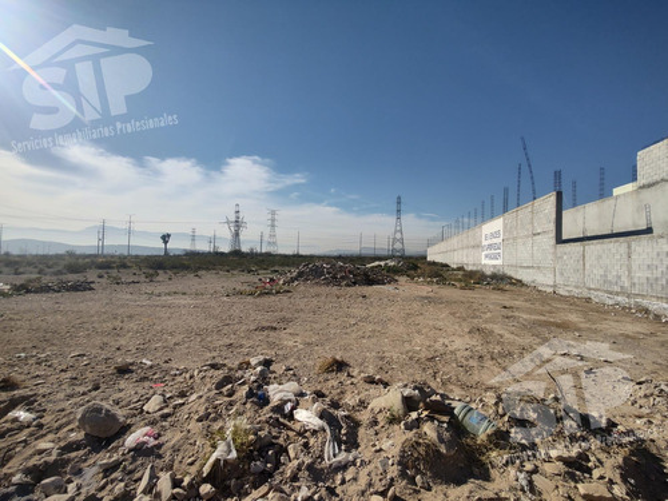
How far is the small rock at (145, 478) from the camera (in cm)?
239.8
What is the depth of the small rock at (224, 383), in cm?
384.0
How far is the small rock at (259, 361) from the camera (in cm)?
480.1
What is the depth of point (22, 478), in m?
2.426
